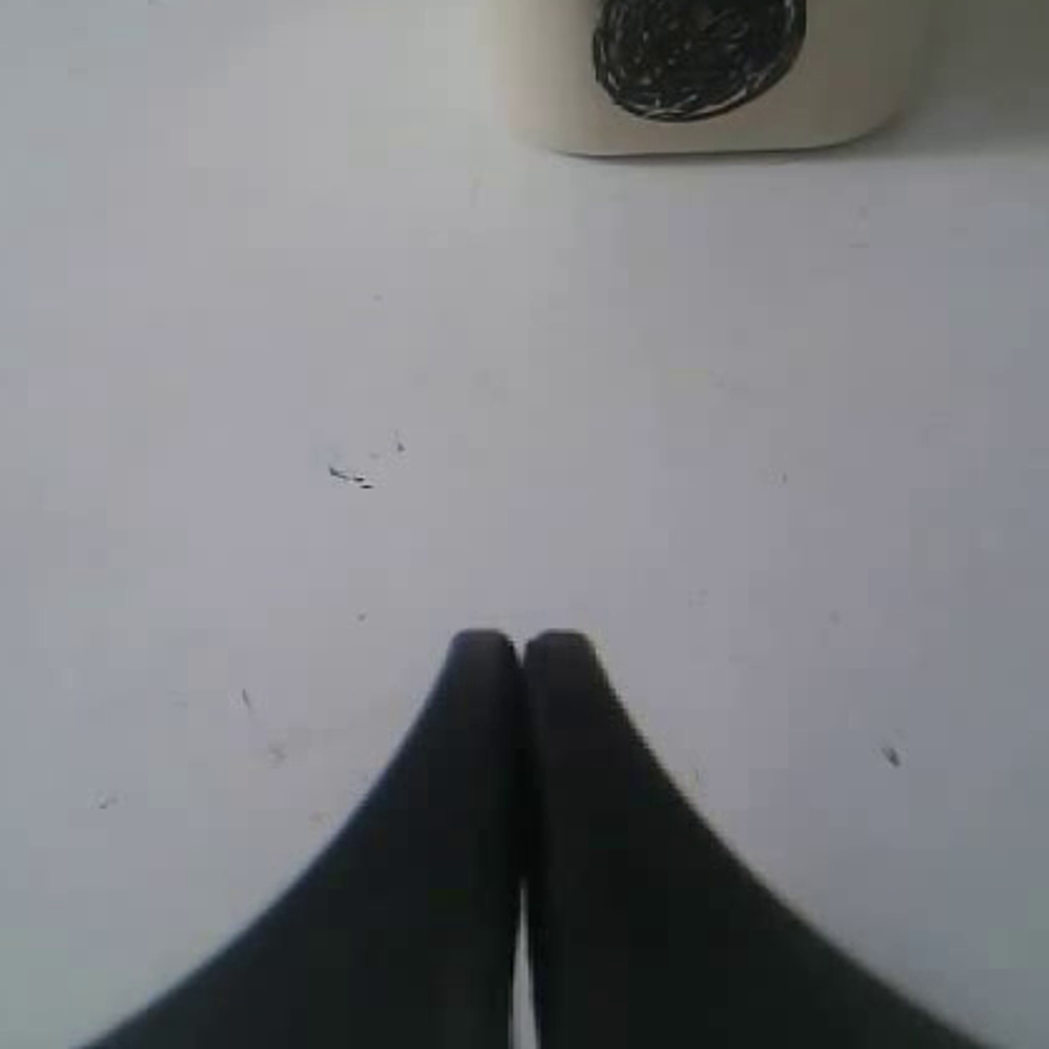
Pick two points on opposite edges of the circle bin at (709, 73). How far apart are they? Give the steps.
Actual span ~ 13.5 cm
Opposite edges: (476, 1), (932, 1)
Span in the image = 932 - 476 = 456 px
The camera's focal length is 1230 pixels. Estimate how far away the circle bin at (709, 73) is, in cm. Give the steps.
Distance = focal length * actual span / span in the image = 1230 * 13.5 / 456 = 36.4 cm
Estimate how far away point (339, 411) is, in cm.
32.3
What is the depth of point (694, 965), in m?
0.066
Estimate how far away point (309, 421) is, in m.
0.320
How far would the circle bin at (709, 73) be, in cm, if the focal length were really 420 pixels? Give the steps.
Distance = focal length * actual span / span in the image = 420 * 13.5 / 456 = 12.4 cm
